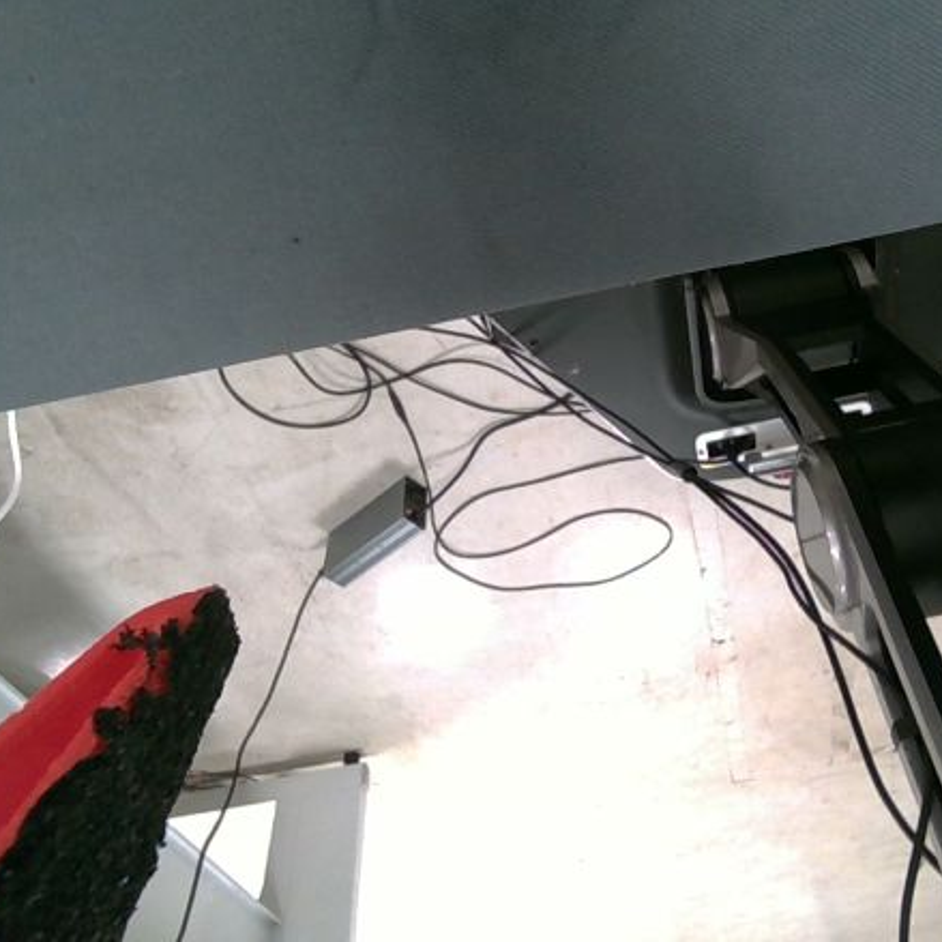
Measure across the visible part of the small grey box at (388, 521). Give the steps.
True size: about 21.4 cm
Edges: (325, 567), (426, 494)
Size in the image = sqrt((426 - 325)^2 + (567 - 494)^2) = 125 px
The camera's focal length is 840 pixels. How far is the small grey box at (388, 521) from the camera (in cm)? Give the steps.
Depth = focal length * true size / size in the image = 840 * 21.4 / 125 = 143.8 cm
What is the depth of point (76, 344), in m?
0.19
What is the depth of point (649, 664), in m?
1.74
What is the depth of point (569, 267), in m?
0.19
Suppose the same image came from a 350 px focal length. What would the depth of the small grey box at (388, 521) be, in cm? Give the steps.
Depth = focal length * true size / size in the image = 350 * 21.4 / 125 = 59.9 cm
